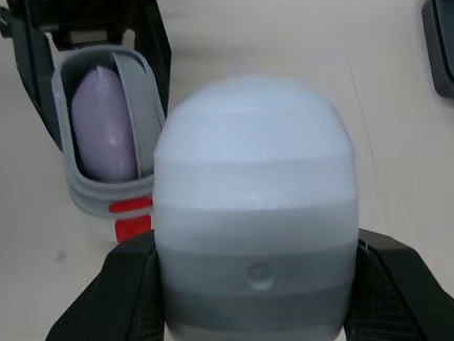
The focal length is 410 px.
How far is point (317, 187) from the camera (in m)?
0.076
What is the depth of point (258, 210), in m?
0.074
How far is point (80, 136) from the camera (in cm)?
16.4
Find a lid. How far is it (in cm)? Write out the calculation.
Position in the image: (257, 155)
Edges: (154, 217), (357, 217)
Span in pixels = 357 − 154 = 203 px
Real span ≈ 4.0 cm
Distance = focal length × real span / span in pixels = 410 × 4.0 / 203 = 8.1 cm
